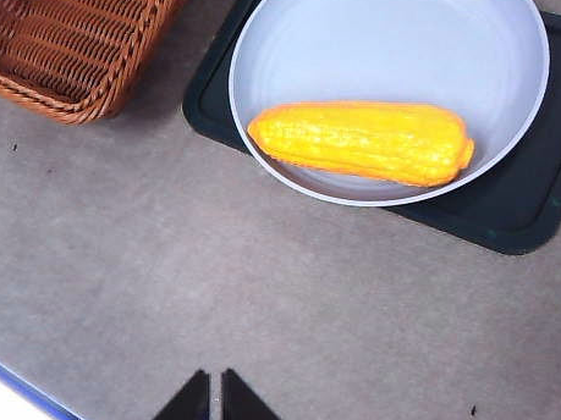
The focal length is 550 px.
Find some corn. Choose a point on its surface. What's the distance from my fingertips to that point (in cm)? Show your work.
Where the fingertips would meet: pixel (217, 385), depth ≈ 12.3 cm
Corn: pixel (407, 144), depth ≈ 32.0 cm
Forward = object depth − fingertip depth = 32.0 − 12.3 = 19.7 cm
Right of the fingertips ≈ 11.2 cm
Down from the fingertips ≈ -9.3 cm
Straight-line distance = √(forward² + right² + down²) = √(19.7² + 11.2² + (-9.3)²) = 24.5 cm
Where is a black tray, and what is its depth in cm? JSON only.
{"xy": [511, 209], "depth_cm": 34.0}
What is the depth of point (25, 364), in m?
0.406
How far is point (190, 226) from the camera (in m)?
0.401
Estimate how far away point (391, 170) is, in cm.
33.0
